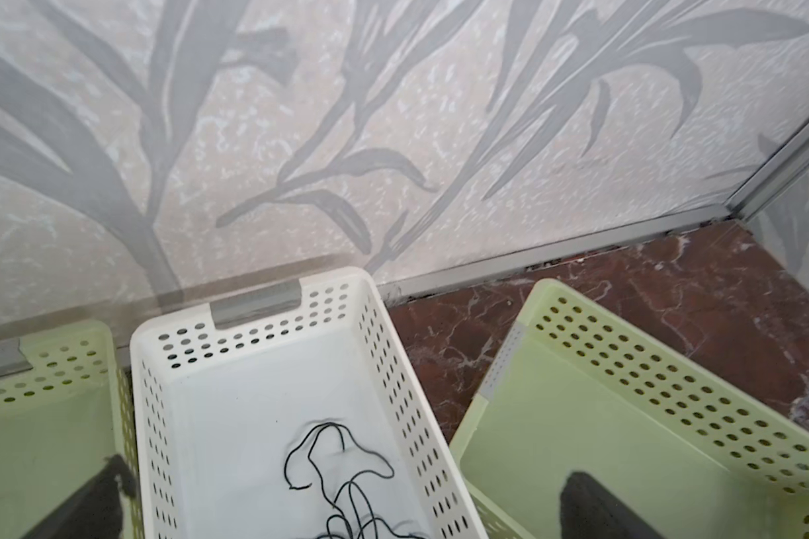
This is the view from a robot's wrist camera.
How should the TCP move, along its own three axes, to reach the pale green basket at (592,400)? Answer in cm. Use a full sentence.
Move the gripper 25.6 centimetres right, 24.1 centimetres down and 26.9 centimetres forward.
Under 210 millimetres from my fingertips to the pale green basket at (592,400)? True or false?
False
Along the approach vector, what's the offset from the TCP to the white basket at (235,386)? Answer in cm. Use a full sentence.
Only counting the approach direction, the white basket at (235,386) is forward of the fingertip plane by 25.9 centimetres.
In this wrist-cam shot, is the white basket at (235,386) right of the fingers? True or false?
False
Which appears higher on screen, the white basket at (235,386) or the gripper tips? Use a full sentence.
The white basket at (235,386) is higher in the picture.
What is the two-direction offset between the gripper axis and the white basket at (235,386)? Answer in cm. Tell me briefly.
Go 9.6 centimetres left and 21.1 centimetres down.
